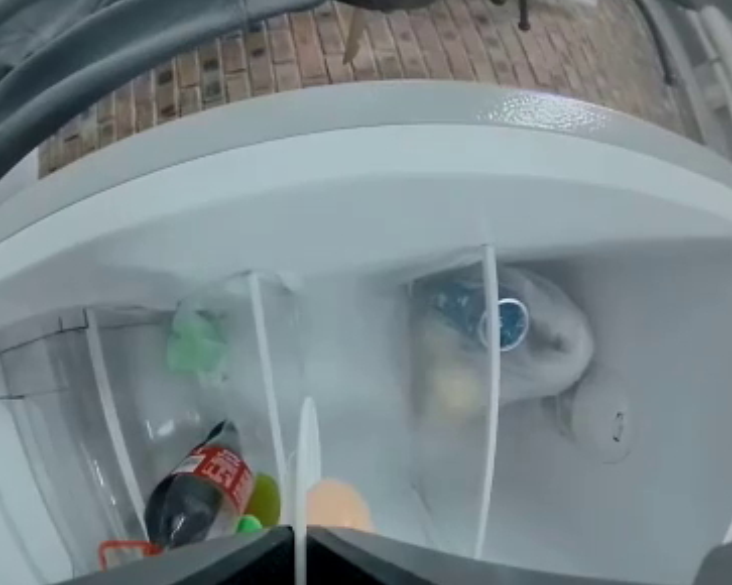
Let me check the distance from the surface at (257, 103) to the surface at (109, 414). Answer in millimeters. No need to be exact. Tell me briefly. Around 288 millimeters, point to point.
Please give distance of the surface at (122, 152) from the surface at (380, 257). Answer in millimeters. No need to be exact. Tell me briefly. Just about 232 millimeters.
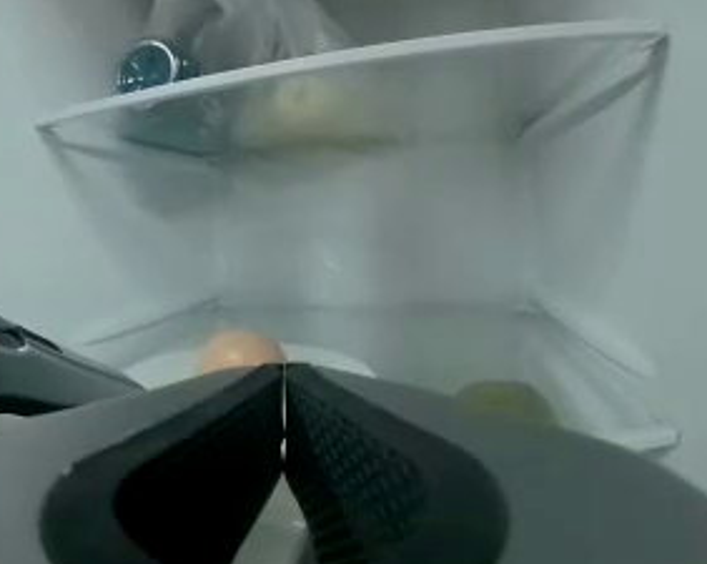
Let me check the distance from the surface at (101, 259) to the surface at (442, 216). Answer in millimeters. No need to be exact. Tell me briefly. Around 372 millimeters, point to point.
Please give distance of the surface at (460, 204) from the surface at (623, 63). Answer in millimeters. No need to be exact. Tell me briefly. Just about 264 millimeters.
